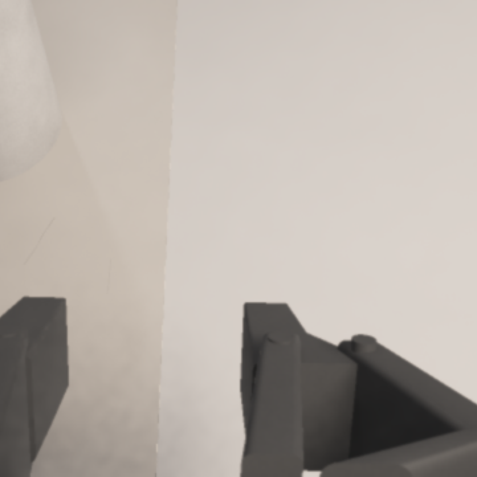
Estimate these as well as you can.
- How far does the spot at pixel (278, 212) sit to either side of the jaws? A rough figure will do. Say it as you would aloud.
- Four centimetres to the right.
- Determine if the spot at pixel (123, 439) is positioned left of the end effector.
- Yes.
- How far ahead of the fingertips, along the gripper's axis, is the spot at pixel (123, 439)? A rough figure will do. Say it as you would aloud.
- Seven centimetres.
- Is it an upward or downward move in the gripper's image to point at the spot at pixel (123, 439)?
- Down.
